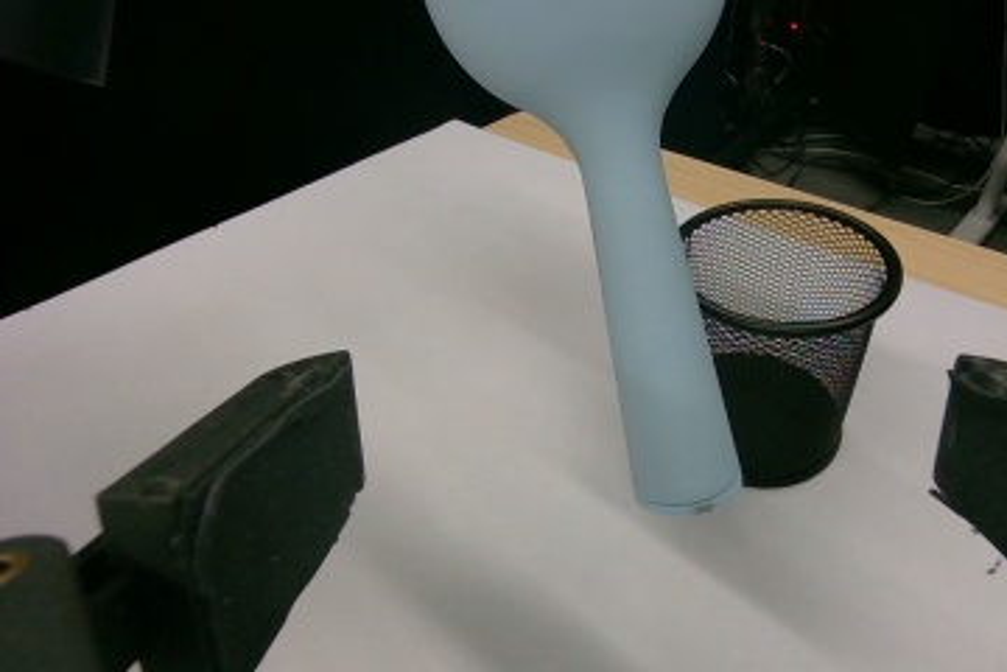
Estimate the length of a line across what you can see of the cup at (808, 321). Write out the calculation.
Actual span ≈ 11.3 cm
Opposite edges: (778, 199), (839, 443)
Span in the image = sqrt((839 - 778)^2 + (443 - 199)^2) = 252 px
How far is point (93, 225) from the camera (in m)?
0.701
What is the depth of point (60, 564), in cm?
5.2
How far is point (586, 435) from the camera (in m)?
0.302
